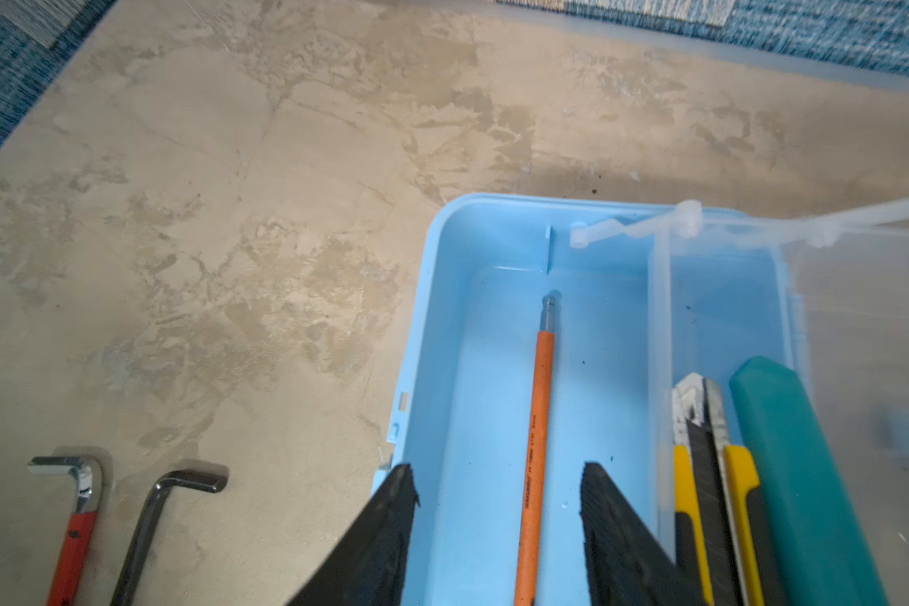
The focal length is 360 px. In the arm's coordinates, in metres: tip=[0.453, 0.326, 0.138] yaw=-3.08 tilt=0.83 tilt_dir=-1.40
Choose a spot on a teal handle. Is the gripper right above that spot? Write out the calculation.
Teal handle: at (825, 561)
Where the gripper would land: (517, 456)
Gap right in the image ≈ 0.098 m
Gap up in the image ≈ -0.022 m
Image right, in the arm's axes = (cos(yaw), sin(yaw)) = (cos(-3.08), sin(-3.08)) = (-0.998, -0.062)
Image up, in the arm's axes = (-sin(yaw), cos(yaw)) = (0.062, -0.998)
Move = gap right × image right + gap up × image up = 0.098 × (-0.998, -0.062) + (-0.022) × (0.062, -0.998) = (-0.099, 0.016) m
New position = tip + move = (0.453, 0.326) + (-0.099, 0.016) = (0.354, 0.342) m
Length of the move = √((-0.099)² + 0.016²) = 0.100 m
Lined up (within 0.02 m)? 0.100 ≥ 0.02, so no
